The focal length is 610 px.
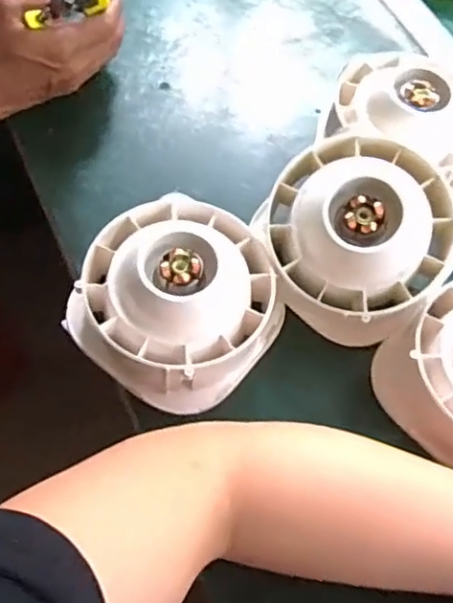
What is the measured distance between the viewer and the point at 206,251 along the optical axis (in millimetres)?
398

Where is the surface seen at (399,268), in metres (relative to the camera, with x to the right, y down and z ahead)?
(0.116, -0.023, 0.407)

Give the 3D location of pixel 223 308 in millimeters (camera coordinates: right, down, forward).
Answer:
(-2, 4, 401)

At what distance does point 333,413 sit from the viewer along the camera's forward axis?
438mm

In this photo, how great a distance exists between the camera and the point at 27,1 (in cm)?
45.4

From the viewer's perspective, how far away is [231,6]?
616 mm

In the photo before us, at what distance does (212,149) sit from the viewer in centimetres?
52.5

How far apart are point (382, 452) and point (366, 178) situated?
177 mm

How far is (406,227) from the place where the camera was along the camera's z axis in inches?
15.85

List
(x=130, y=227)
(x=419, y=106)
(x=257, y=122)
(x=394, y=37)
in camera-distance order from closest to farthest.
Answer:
(x=130, y=227)
(x=419, y=106)
(x=257, y=122)
(x=394, y=37)

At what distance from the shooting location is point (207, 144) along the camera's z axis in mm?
529

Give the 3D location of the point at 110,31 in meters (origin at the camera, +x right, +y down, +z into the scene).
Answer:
(-0.094, -0.220, 0.490)

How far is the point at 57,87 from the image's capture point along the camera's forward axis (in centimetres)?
49.7

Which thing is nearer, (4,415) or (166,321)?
(166,321)

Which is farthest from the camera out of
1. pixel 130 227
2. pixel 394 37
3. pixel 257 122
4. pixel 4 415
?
pixel 4 415

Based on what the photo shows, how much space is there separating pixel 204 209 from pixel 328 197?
0.092 m

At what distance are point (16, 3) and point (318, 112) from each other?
0.266 meters

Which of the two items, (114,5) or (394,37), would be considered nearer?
(114,5)

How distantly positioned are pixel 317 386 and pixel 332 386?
0.011 meters

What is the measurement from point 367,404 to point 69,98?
360 millimetres

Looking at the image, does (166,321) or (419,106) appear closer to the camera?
(166,321)

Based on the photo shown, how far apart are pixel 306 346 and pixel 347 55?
12.36 inches

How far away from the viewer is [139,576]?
271mm
